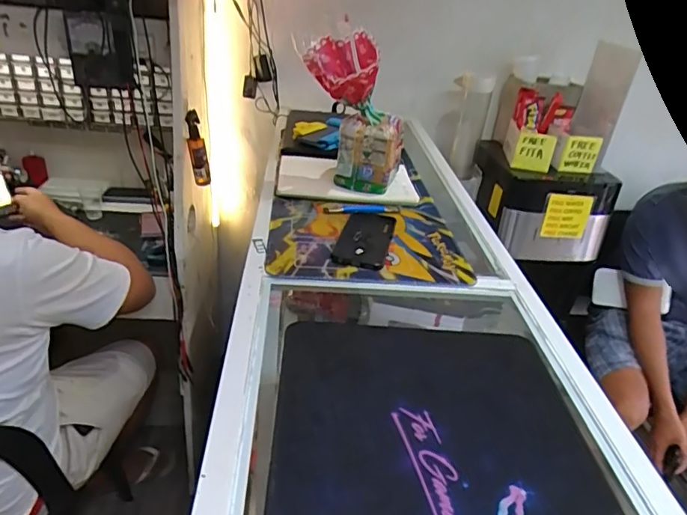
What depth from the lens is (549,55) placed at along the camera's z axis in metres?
1.326

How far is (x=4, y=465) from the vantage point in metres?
0.859

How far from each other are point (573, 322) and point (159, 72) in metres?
1.444

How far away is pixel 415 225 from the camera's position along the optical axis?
0.845m

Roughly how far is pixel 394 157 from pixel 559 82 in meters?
0.738

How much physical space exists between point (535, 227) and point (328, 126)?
61.1 centimetres

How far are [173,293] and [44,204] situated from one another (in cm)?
32.0

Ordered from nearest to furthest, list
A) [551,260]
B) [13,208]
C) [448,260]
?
[448,260], [13,208], [551,260]

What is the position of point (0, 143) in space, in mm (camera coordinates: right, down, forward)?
(-802, -267, 1197)

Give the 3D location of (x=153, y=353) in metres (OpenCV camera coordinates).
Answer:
(-0.496, 0.251, 1.334)

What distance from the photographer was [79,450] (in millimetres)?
1025

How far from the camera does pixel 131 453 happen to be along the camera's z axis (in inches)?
62.12

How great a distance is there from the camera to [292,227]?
31.56 inches

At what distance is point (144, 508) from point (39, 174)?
3.275 feet

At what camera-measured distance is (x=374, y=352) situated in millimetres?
559

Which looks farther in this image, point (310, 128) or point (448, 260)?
point (310, 128)

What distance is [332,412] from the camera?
485 millimetres

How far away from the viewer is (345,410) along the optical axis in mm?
490

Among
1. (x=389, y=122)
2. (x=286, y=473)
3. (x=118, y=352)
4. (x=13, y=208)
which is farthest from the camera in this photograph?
(x=118, y=352)

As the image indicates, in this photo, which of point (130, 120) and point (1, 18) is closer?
point (1, 18)

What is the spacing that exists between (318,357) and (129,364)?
0.841 m

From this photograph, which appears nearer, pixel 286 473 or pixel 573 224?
pixel 286 473

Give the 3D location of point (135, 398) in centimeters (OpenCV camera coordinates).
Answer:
(-49.4, 33.5, 121.7)
